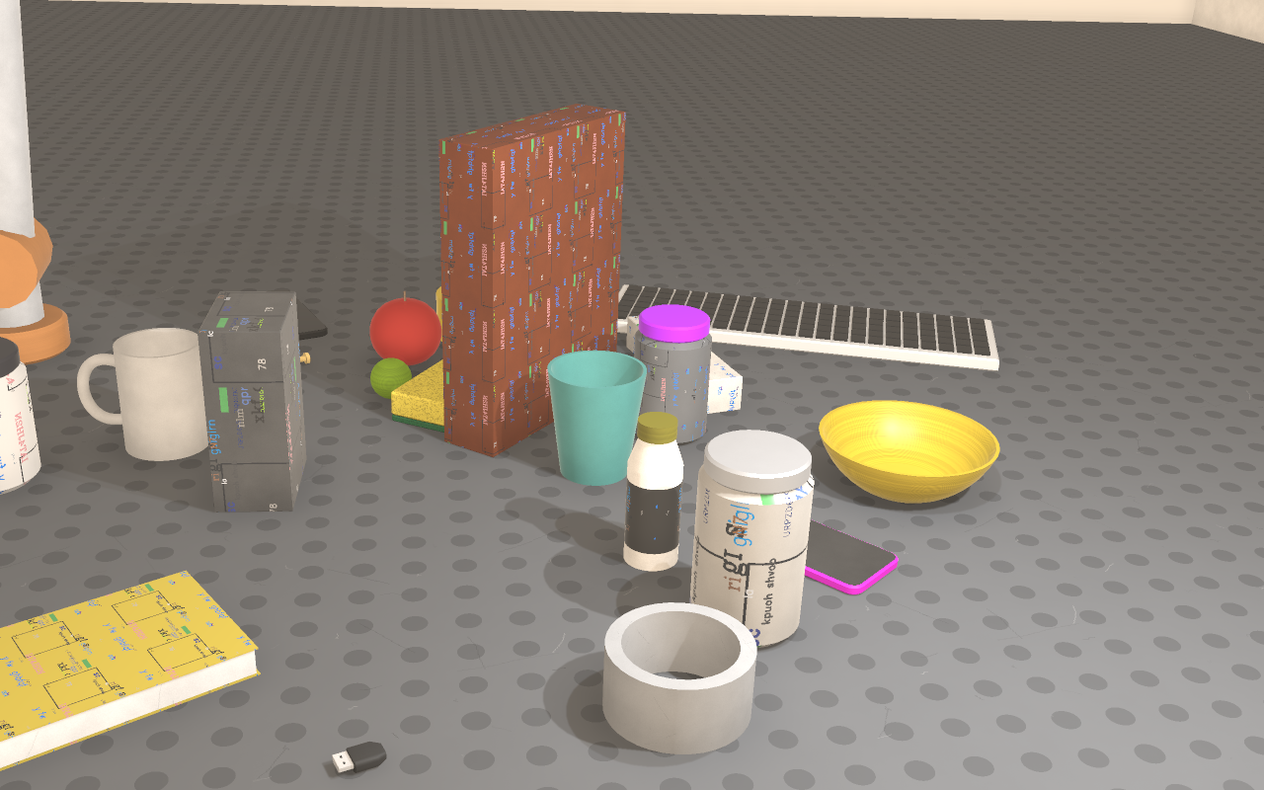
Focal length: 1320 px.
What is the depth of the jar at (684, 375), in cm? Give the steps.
True span ≈ 5.7 cm
Endpoints: (646, 373), (708, 377)
Apparent span = √((708 − 646)² + (377 − 373)²) = 62 px
Distance from the camera = focal length × true span / apparent span = 1320 × 5.7 / 62 = 121.4 cm
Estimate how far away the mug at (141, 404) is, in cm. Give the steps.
True span ≈ 11.5 cm
Endpoints: (134, 332), (147, 460)
Apparent span = √((147 − 134)² + (460 − 332)²) = 129 px
Distance from the camera = focal length × true span / apparent span = 1320 × 11.5 / 129 = 117.7 cm
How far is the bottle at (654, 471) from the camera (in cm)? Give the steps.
True span ≈ 12.4 cm
Endpoints: (650, 570), (658, 411)
Apparent span = √((658 − 650)² + (570 − 411)²) = 159 px
Distance from the camera = focal length × true span / apparent span = 1320 × 12.4 / 159 = 102.9 cm
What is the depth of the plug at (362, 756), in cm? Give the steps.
True span ≈ 3.0 cm
Endpoints: (335, 765), (384, 750)
Apparent span = √((384 − 335)² + (765 − 750)²) = 51 px
Distance from the camera = focal length × true span / apparent span = 1320 × 3.0 / 51 = 77.6 cm
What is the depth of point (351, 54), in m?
3.08
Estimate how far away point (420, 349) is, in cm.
133.3
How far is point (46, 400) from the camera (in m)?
1.25
